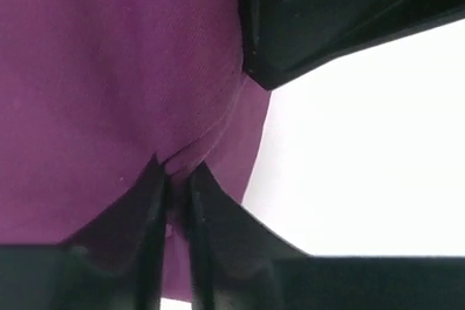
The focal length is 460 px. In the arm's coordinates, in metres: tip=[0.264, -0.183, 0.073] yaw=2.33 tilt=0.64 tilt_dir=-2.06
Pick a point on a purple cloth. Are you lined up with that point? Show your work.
Purple cloth: pixel (18, 25)
Spot straight below the gripper: (186, 154)
Offset right in the picture ≈ -0.059 m
Offset up in the picture ≈ 0.044 m
Picture right, in the arm's axes = (cos(yaw), sin(yaw)) = (cos(2.33), sin(2.33)) = (-0.688, 0.725)
Picture up, in the arm's axes = (-sin(yaw), cos(yaw)) = (-0.725, -0.688)
Move = offset right × picture right + offset up × picture up = -0.059 × (-0.688, 0.725) + 0.044 × (-0.725, -0.688) = (0.009, -0.073) m
Target = tip + move = (0.264, -0.183) + (0.009, -0.073) = (0.273, -0.256) m
Length of the move = √(0.009² + (-0.073)²) = 0.074 m
Lined up (within 0.02 m)? 0.074 ≥ 0.02, so no
